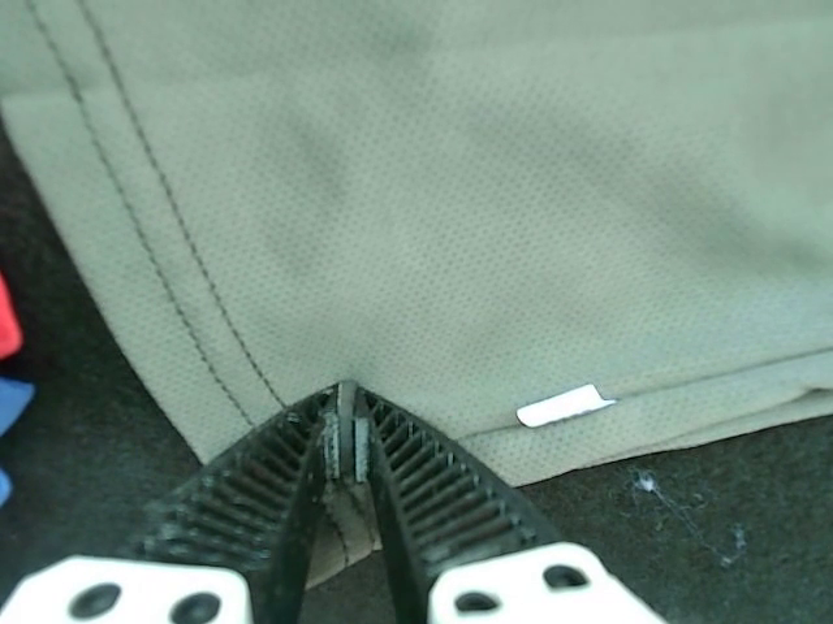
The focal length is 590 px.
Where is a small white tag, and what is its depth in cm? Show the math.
Location: (560, 407)
Opposite edges: (519, 421), (600, 394)
Size in pixels = √((600 - 519)² + (421 - 394)²) = 85 px
Actual size ≈ 2.1 cm
Depth = focal length × actual size / size in pixels = 590 × 2.1 / 85 = 14.6 cm
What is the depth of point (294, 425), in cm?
12.8
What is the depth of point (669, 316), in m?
0.150
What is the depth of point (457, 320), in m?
0.143
